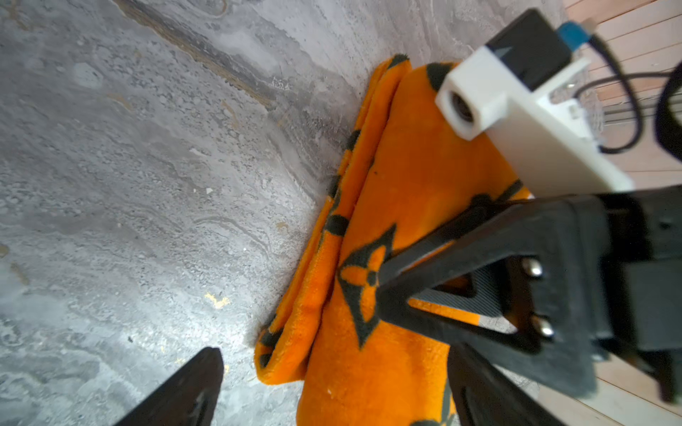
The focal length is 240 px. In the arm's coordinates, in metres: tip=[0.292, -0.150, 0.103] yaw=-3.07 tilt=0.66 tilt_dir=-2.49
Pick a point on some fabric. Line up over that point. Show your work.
Fabric: pixel (413, 173)
Going straight down, the gripper lands at: (269, 275)
Offset right in the picture ≈ 0.066 m
Offset up in the picture ≈ 0.065 m
Picture right, in the arm's axes = (cos(yaw), sin(yaw)) = (cos(-3.07), sin(-3.07)) = (-0.997, -0.072)
Picture up, in the arm's axes = (-sin(yaw), cos(yaw)) = (0.072, -0.997)
Move = offset right * picture right + offset up * picture up = 0.066 * (-0.997, -0.072) + 0.065 * (0.072, -0.997) = (-0.061, -0.070) m
Goal = tip + move = (0.292, -0.150) + (-0.061, -0.070) = (0.231, -0.220) m
Distance to move = sqrt((-0.061)^2 + (-0.070)^2) = 0.093 m
Lined up before the move (within 0.02 m)? 0.093 >= 0.02, so no
